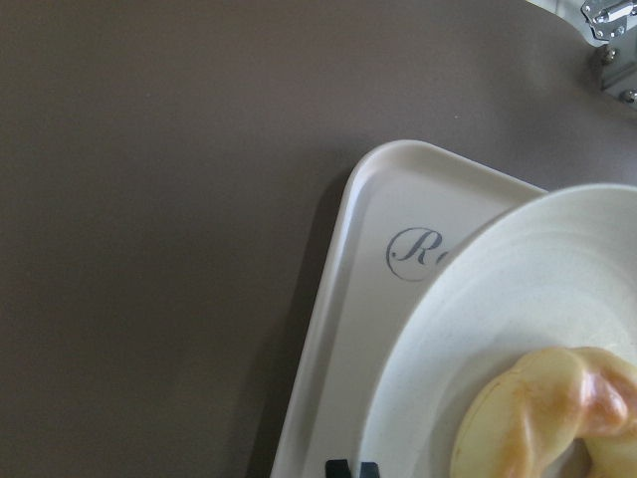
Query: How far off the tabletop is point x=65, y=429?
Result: ~0.0 inches
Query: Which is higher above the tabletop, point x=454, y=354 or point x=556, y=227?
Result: point x=556, y=227
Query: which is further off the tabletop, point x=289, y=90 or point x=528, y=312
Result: point x=528, y=312
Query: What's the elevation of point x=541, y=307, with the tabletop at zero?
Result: ~1.4 inches
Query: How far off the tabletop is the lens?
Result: ~7.7 inches
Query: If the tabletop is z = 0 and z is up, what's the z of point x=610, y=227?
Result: ~2.4 inches
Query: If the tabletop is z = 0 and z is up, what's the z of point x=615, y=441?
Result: ~1.9 inches
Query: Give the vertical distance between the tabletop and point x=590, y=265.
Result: ~1.9 inches
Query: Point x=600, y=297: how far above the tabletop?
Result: ~1.7 inches
